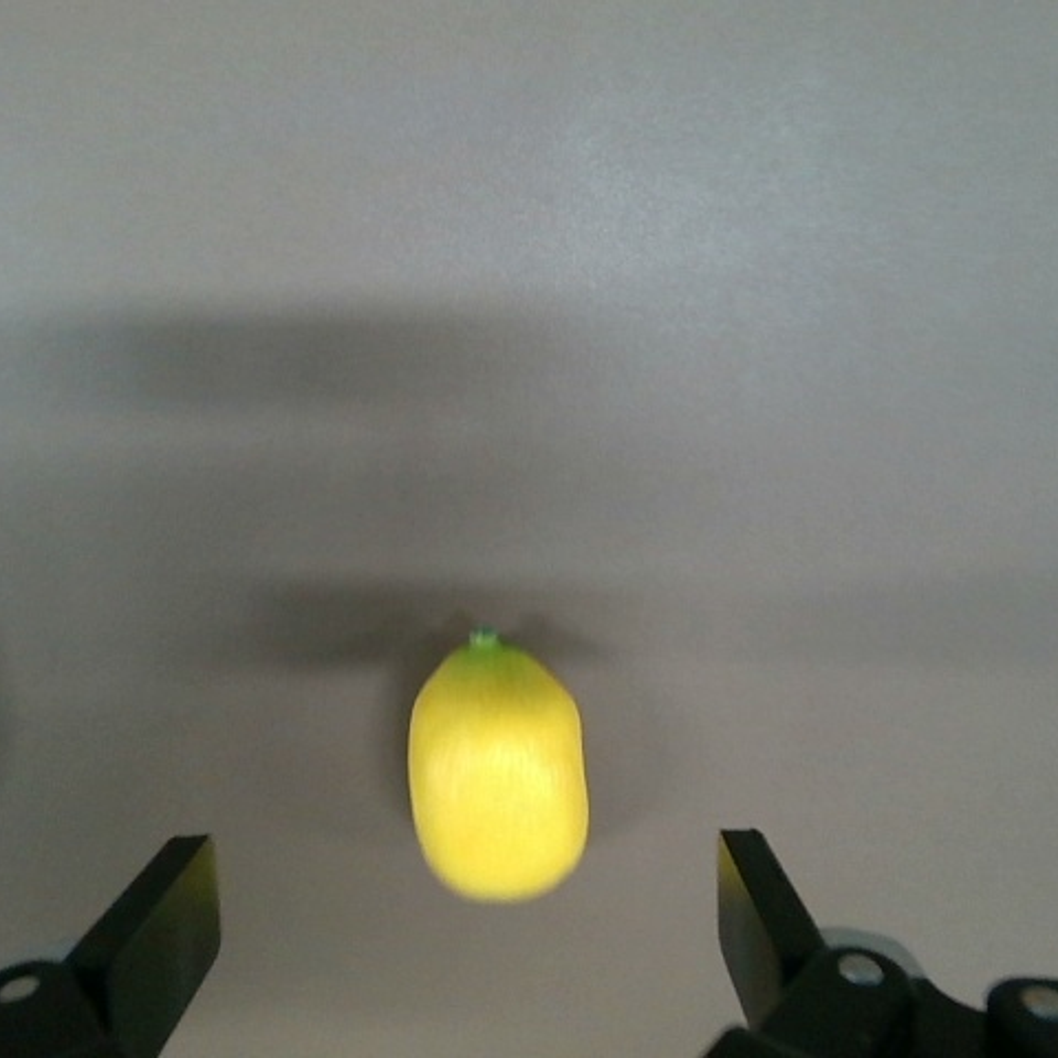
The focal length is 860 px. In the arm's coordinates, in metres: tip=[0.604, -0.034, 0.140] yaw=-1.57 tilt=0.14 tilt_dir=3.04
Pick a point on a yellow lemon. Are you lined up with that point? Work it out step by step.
Yellow lemon: at (492, 739)
Where the gripper would land: (496, 600)
Gap right in the picture ≈ 0.000 m
Gap up in the picture ≈ -0.029 m
Picture right, in the arm's axes = (cos(yaw), sin(yaw)) = (cos(-1.57), sin(-1.57)) = (0.001, -1.000)
Picture up, in the arm's axes = (-sin(yaw), cos(yaw)) = (1.000, 0.001)
Move = gap right × picture right + gap up × picture up = 0.000 × (0.001, -1.000) + (-0.029) × (1.000, 0.001) = (-0.029, 0.000) m
Goal = tip + move = (0.604, -0.034) + (-0.029, 0.000) = (0.575, -0.034) m
Distance to move = √((-0.029)² + 0.000²) = 0.029 m
Lined up (within 0.02 m)? 0.029 ≥ 0.02, so no
